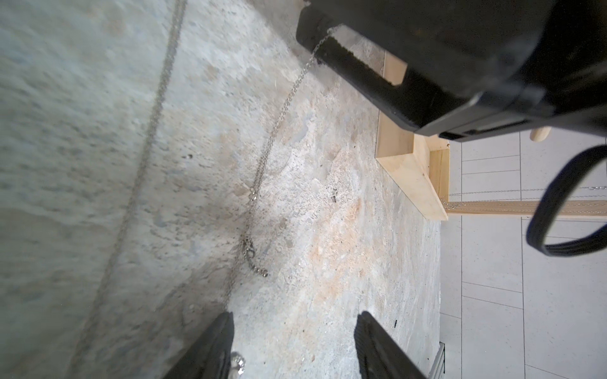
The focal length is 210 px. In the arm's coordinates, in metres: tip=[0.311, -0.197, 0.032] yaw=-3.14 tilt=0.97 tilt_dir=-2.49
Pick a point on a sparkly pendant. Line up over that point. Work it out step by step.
Sparkly pendant: at (238, 362)
Going straight down, the gripper lands at: (258, 303)
Offset right in the image: about -0.012 m
Offset up in the image: about -0.022 m
Image right, in the arm's axes = (cos(yaw), sin(yaw)) = (cos(-3.14), sin(-3.14)) = (-1.000, -0.002)
Image up, in the arm's axes = (-sin(yaw), cos(yaw)) = (0.002, -1.000)
Move = offset right * image right + offset up * image up = -0.012 * (-1.000, -0.002) + (-0.022) * (0.002, -1.000) = (0.012, 0.022) m
Target = tip + move = (0.311, -0.197) + (0.012, 0.022) = (0.323, -0.175) m
Distance to move = sqrt(0.012^2 + 0.022^2) = 0.025 m
Lined up to begin with (within 0.02 m)? 0.025 >= 0.02, so no
